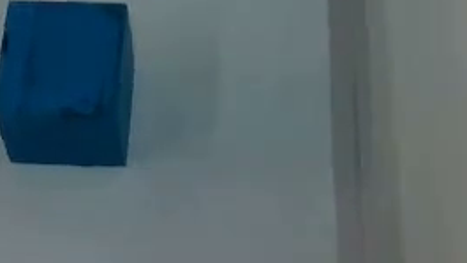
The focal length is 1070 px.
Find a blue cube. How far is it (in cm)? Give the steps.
Location: (62, 80)
Endpoints: (61, 164), (65, 2)
Span in pixels = sqrt((65 - 61)**2 + (164 - 2)**2) = 162 px
Real span ~ 6.8 cm
Depth = focal length * real span / span in pixels = 1070 * 6.8 / 162 = 44.9 cm
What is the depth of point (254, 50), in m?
0.472
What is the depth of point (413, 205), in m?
0.435
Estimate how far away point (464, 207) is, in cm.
43.3
